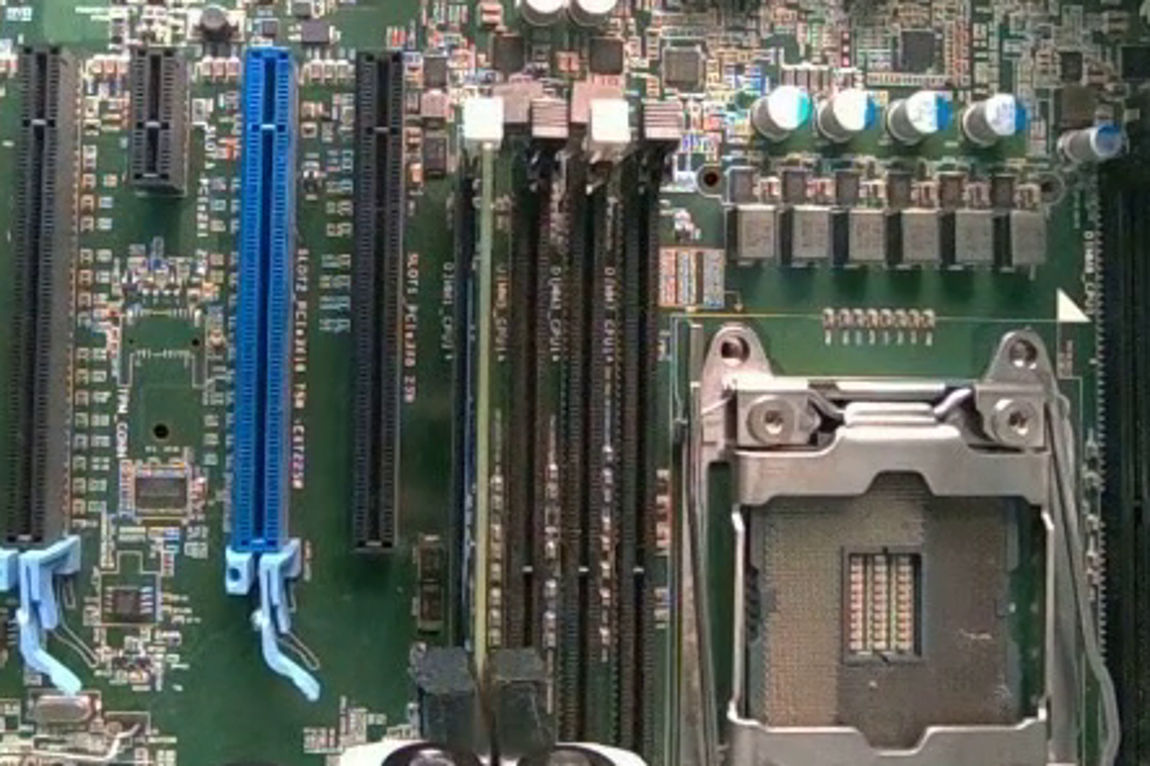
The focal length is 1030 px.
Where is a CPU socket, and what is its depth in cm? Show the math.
Pixel: (891, 601)
Endpoints: (681, 592), (1091, 604)
Apparent size = sqrt((1091 - 681)^2 + (604 - 592)^2) = 410 px
Physical size: about 7.7 cm
Distance = focal length * physical size / apparent size = 1030 * 7.7 / 410 = 19.3 cm
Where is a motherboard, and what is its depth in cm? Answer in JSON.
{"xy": [175, 434], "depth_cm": 19.3}
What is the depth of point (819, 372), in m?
0.196
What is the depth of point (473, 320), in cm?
19.1
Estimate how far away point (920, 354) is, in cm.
19.7
